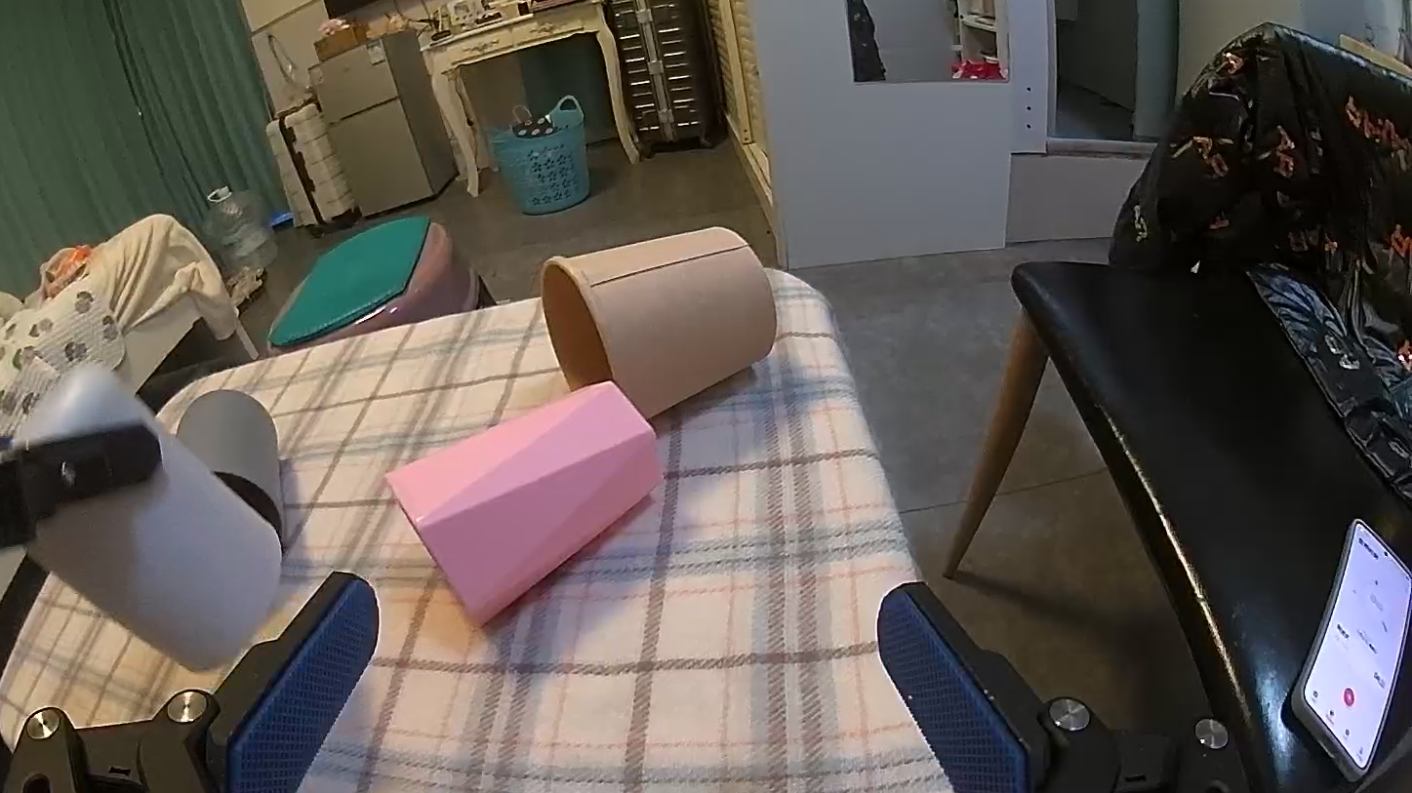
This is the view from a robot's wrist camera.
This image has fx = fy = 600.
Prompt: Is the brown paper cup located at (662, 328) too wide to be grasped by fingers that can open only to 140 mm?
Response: no

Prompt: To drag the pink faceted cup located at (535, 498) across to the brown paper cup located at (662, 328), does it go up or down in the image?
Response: up

